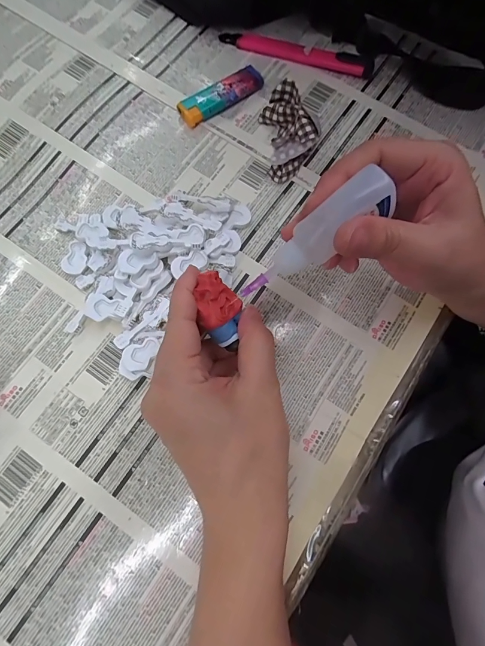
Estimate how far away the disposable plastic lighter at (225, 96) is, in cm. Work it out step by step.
Endpoints: (181, 117), (260, 73)
Real size ~ 7.7 cm
Apparent size = sqrt((260 - 181)**2 + (117 - 73)**2) = 90 px
Focal length ~ 340 px
Depth = focal length * real size / apparent size = 340 * 7.7 / 90 = 29.1 cm
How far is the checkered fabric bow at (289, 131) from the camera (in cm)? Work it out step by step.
Endpoints: (279, 83), (296, 174)
Real size ~ 7.4 cm
Apparent size = sqrt((296 - 279)**2 + (174 - 83)**2) = 93 px
Depth = focal length * real size / apparent size = 340 * 7.4 / 93 = 27.1 cm
